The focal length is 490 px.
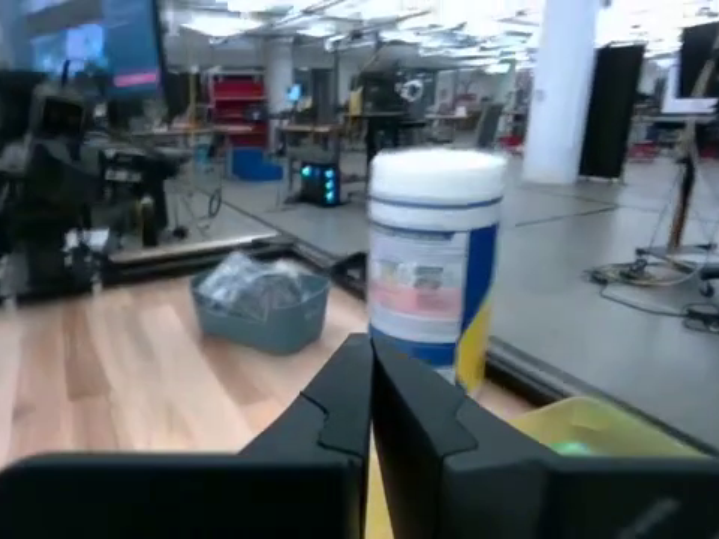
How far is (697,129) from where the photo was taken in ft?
9.529

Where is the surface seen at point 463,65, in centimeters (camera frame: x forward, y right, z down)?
(544.6, 113.3, -224.4)

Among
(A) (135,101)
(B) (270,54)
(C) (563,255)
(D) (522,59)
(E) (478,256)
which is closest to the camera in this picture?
(E) (478,256)

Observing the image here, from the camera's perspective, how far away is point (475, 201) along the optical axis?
36.5cm

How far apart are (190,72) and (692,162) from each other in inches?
176.08

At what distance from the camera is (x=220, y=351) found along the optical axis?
0.519 meters

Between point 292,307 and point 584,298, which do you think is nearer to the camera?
point 292,307

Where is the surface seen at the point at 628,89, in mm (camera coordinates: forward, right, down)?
(6047, 3199, -2155)

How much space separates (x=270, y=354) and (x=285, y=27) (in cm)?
538.0

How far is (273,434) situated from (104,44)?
115.7 cm

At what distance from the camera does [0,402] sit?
0.416m

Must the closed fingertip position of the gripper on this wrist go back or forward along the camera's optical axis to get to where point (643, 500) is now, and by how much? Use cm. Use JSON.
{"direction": "back", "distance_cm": 7.2}

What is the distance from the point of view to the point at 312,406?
0.070 meters

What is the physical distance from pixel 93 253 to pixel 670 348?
2611 millimetres

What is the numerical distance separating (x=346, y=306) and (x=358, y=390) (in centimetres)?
56.9

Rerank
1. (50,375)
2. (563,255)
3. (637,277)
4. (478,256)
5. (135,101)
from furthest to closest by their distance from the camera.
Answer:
(563,255)
(637,277)
(135,101)
(50,375)
(478,256)

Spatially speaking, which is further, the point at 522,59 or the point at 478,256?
the point at 522,59

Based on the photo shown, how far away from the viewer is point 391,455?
0.278 ft

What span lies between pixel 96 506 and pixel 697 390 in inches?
100.13

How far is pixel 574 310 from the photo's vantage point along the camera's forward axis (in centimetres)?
287.0

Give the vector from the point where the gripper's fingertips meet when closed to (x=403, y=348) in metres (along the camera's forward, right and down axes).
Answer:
(0.298, 0.034, 0.046)

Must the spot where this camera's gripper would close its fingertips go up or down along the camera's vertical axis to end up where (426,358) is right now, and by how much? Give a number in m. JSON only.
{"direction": "down", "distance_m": 0.054}

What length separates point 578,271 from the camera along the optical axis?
11.406 feet

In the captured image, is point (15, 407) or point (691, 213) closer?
point (15, 407)

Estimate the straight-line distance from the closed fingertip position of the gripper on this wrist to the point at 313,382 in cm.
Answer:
3.1

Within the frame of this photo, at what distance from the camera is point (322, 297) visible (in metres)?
0.522

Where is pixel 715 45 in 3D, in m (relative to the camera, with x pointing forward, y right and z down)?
(2.867, 1.980, -1.251)
